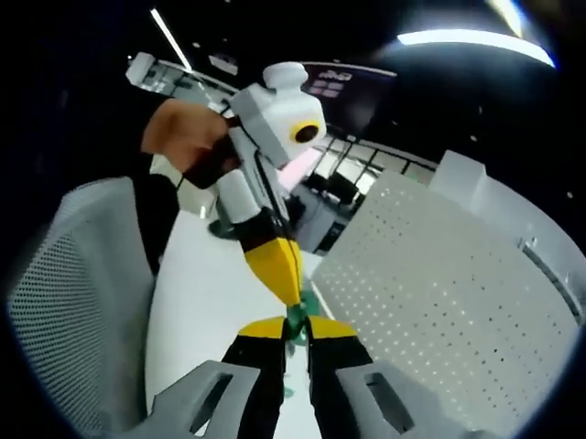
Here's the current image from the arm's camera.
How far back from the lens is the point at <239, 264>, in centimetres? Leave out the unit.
42.8

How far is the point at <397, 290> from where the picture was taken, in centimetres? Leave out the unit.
32.2

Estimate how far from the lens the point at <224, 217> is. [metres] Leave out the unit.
0.133

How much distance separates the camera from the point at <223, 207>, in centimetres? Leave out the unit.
11.5

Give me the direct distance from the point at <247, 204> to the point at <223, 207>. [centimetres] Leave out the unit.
1.6

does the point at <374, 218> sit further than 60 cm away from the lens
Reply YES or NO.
NO

